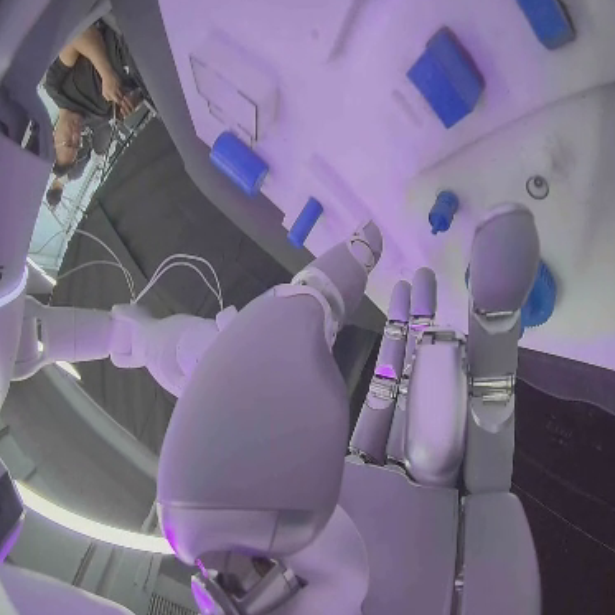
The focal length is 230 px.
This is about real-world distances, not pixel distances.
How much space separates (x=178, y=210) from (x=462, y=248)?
4.993 ft

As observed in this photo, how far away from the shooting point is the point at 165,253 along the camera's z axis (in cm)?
119.4

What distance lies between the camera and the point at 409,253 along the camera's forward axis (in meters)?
0.165

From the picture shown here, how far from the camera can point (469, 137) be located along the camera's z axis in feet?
0.219

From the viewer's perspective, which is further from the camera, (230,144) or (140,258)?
(140,258)

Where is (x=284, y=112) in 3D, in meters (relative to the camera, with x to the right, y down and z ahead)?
(-0.020, -0.115, 0.146)

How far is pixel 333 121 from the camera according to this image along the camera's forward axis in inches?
4.72

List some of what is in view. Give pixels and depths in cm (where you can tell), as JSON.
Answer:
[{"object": "small blue peg", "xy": [442, 210], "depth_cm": 9.4}, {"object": "round blue disc", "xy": [543, 292]}]

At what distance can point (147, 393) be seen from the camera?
3.823 ft

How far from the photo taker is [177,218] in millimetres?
1246

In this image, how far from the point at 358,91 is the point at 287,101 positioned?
0.206ft

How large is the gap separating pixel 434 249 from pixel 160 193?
158.4cm

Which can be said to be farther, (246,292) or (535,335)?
(246,292)

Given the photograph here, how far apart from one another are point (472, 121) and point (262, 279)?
1.243 m

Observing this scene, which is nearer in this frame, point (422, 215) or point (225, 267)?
point (422, 215)

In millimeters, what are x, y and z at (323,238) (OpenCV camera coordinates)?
(18, -65, 258)

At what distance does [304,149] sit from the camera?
0.166 meters

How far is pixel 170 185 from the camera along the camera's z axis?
1251 millimetres
